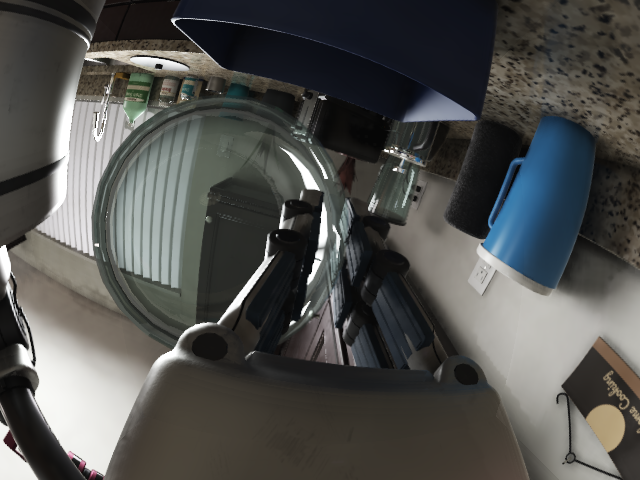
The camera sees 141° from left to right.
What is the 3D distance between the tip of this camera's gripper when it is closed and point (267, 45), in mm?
266

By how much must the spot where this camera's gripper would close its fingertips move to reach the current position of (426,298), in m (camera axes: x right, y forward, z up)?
(0.337, 0.622, -0.185)

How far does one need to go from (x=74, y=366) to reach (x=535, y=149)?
2.38 metres

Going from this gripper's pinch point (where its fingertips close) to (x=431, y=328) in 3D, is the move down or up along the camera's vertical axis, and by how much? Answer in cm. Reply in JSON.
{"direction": "down", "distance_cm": 2.4}

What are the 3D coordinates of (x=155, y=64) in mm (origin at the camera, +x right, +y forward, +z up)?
(-653, 720, 696)

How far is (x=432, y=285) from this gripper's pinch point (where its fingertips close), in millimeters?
718

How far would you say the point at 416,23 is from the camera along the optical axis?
0.405 feet

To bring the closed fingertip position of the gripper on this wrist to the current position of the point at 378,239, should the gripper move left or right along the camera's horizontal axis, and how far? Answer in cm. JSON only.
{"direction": "right", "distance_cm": 2.2}

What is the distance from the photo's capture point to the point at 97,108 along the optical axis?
3.689ft

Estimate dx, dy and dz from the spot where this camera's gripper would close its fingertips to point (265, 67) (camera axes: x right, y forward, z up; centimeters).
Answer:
(-7.0, 11.3, 21.0)

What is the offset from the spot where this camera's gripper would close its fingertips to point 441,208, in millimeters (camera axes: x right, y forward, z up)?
(410, 669, 109)

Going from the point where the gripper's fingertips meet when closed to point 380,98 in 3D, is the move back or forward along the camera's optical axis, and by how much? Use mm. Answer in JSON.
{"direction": "forward", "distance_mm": 142}

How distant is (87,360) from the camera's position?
116.4cm

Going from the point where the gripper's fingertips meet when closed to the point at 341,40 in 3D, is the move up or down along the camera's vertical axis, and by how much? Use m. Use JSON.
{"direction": "up", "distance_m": 0.124}

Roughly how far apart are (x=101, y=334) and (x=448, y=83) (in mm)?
2343

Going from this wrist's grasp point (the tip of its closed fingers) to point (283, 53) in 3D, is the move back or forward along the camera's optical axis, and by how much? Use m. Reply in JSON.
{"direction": "forward", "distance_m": 0.107}

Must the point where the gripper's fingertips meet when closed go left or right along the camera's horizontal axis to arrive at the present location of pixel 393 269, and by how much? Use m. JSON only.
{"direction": "right", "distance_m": 0.023}

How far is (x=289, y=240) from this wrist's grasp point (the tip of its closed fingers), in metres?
0.06

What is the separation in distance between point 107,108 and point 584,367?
2.13 meters

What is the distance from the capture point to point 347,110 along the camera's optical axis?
2.259 feet
